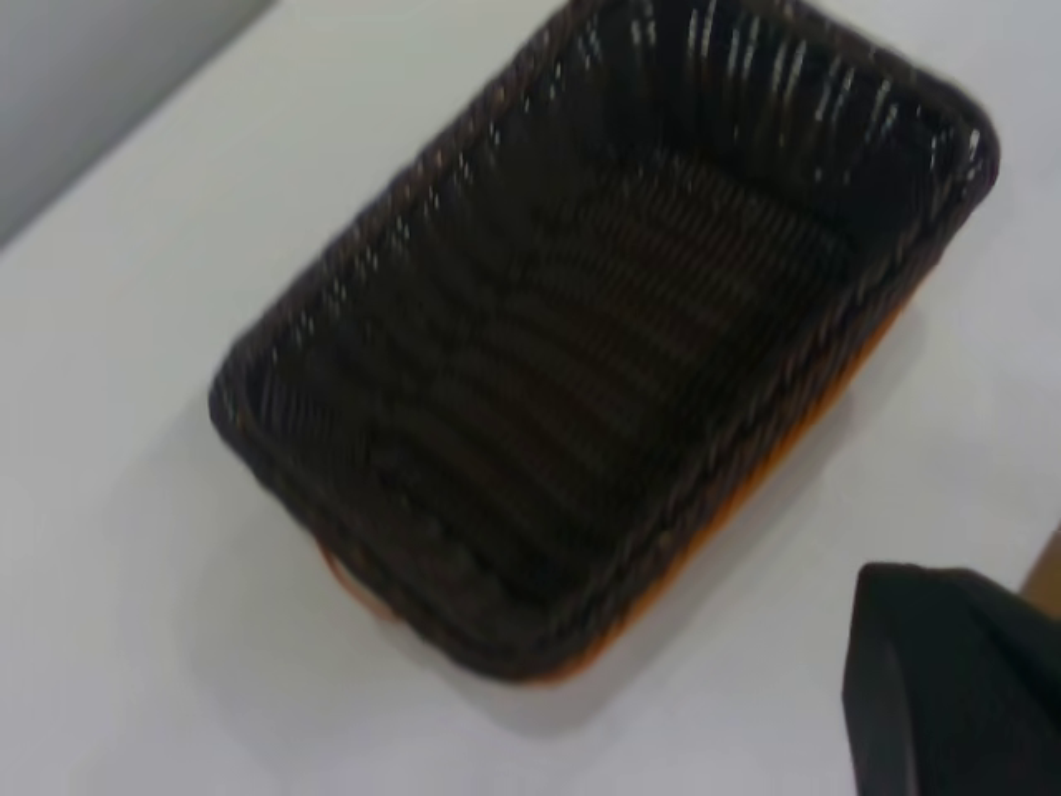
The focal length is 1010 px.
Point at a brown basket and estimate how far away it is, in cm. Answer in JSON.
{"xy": [557, 349], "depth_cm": 51.8}
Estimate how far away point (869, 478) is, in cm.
47.5
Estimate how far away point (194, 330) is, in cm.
57.2
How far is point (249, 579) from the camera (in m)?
0.507
